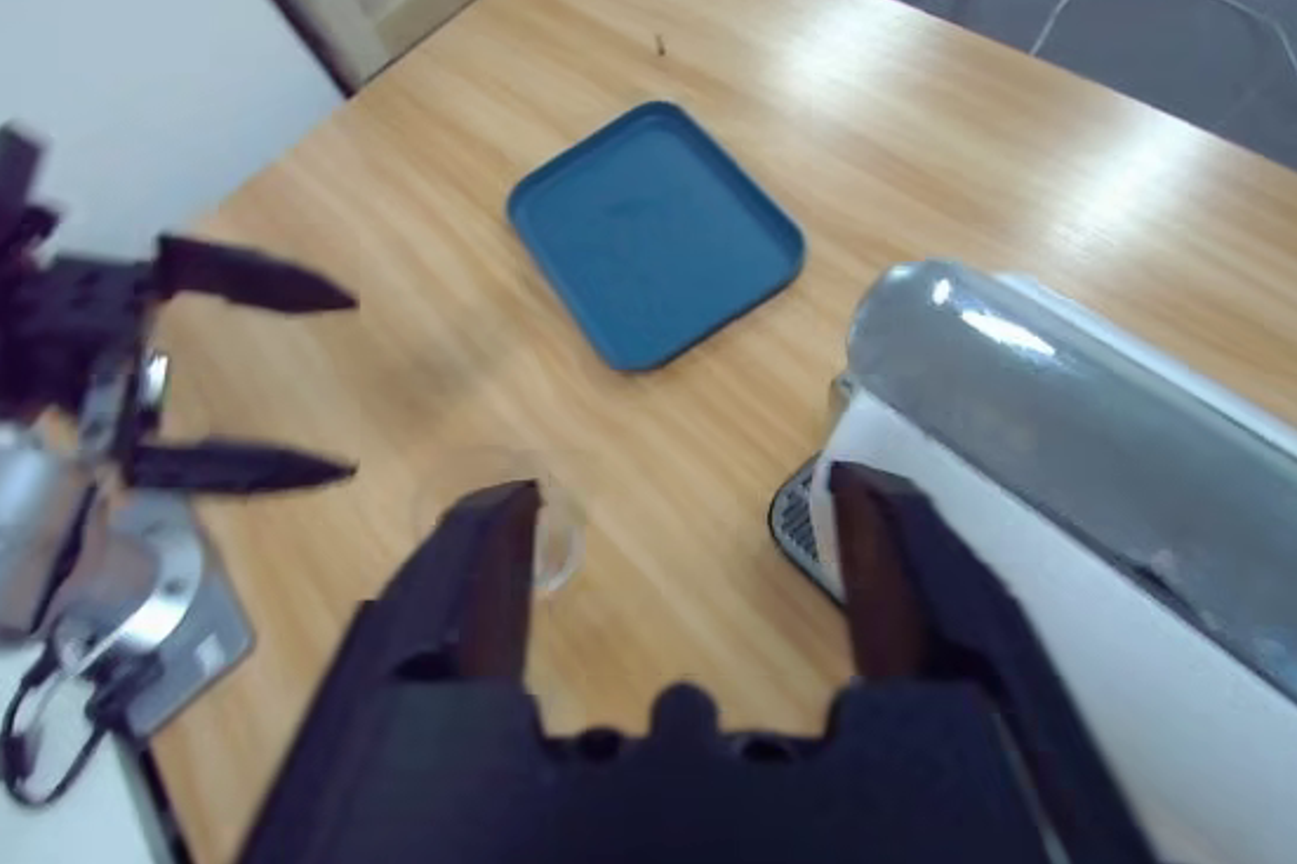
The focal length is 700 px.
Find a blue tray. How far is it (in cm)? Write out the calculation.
Location: (657, 241)
Endpoints: (559, 293), (745, 174)
Apparent span = sqrt((745 - 559)**2 + (293 - 174)**2) = 221 px
True span ~ 16.9 cm
Depth = focal length * true span / apparent span = 700 * 16.9 / 221 = 53.5 cm
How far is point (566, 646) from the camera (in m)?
0.42
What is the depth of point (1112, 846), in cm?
5.6
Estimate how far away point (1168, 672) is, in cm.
15.8
